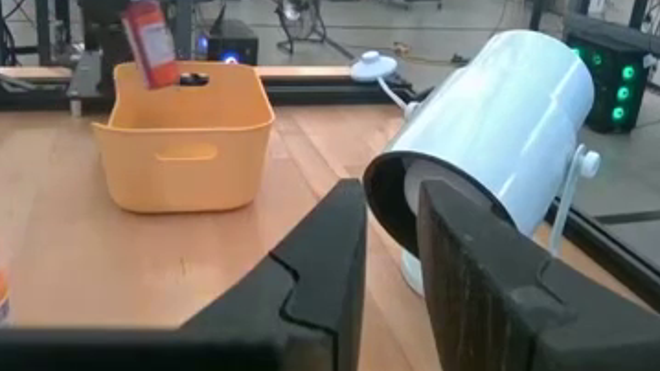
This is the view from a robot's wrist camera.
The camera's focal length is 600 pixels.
Hand placement for shoving the white cylindrical cup toward the gripper: left or right side of it, from the camera's view?
(A) right
(B) left
-> (A)
Would the horizontal pixel coordinate of the centre be smaller than that of the white cylindrical cup?
(A) no
(B) yes
-> (B)
